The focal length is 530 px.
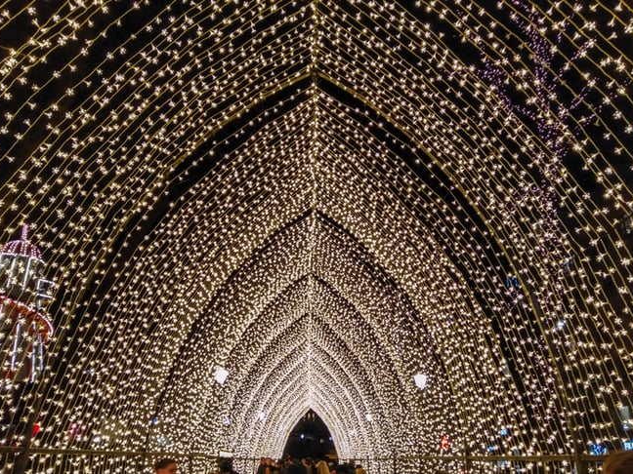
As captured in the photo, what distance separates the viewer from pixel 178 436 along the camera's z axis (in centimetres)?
1280

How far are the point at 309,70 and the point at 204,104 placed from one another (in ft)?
5.41

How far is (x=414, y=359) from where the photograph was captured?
13734 mm

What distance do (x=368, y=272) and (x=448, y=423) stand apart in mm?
4453

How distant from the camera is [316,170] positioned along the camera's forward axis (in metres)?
10.2

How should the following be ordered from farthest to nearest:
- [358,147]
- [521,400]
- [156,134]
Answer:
[358,147]
[521,400]
[156,134]

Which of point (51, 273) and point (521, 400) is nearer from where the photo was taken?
point (521, 400)

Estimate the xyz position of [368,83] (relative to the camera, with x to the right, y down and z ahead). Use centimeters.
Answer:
(78, -229, 783)

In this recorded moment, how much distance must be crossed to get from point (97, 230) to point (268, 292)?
8511 millimetres

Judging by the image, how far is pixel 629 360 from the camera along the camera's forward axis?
543cm

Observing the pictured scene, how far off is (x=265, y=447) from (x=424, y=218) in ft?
68.2

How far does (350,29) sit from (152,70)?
4496 millimetres

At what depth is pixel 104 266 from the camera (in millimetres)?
14673

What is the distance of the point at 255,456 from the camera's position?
2483 centimetres

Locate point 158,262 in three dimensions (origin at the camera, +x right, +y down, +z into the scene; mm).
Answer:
(-2908, 478, 9782)

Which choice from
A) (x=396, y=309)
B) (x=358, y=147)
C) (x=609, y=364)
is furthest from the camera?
(x=609, y=364)

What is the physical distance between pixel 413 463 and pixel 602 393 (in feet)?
26.7

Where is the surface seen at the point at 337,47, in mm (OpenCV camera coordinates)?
(292, -2625, 7289)

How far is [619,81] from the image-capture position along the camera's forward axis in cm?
1406

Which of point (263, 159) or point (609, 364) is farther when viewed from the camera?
point (609, 364)

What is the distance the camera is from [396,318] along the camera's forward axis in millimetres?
14334

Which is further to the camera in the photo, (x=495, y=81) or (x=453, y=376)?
(x=453, y=376)

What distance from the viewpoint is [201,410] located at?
14.5 metres
